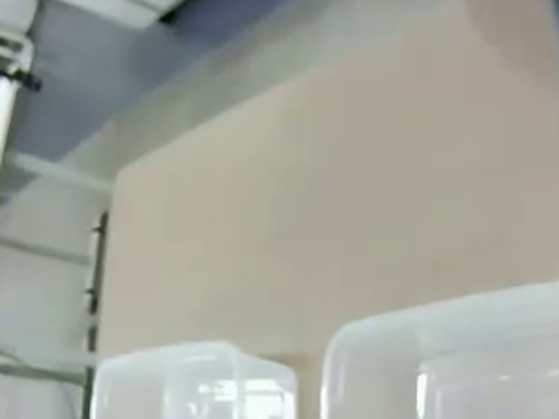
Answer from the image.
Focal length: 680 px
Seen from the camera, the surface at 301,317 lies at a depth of 29.5in.
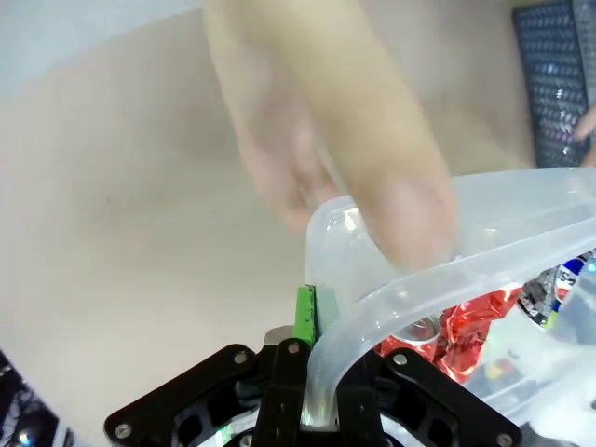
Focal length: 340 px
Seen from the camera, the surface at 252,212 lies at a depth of 15.2in.
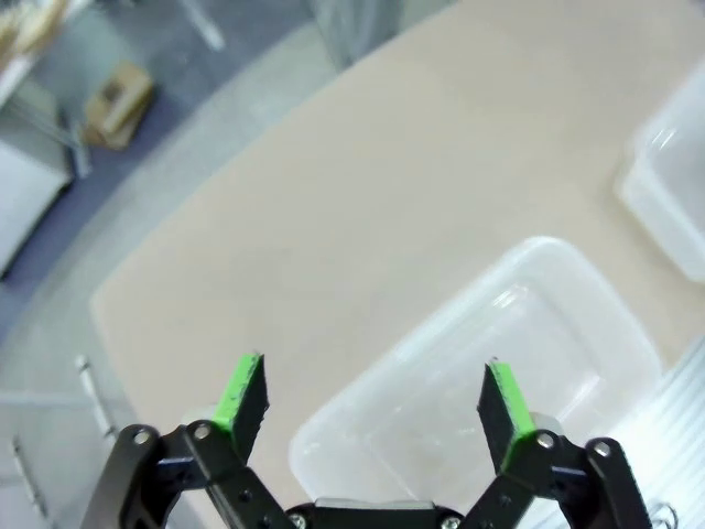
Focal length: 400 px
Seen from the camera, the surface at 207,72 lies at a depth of 62.0in.
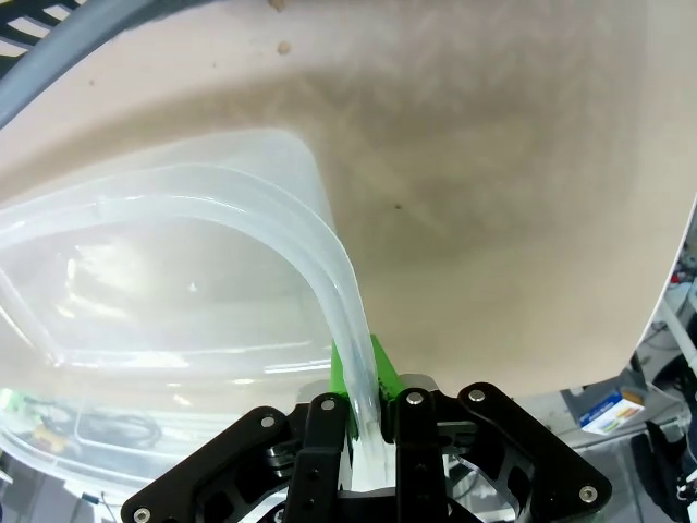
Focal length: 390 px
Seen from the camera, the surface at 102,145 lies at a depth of 6.5in.
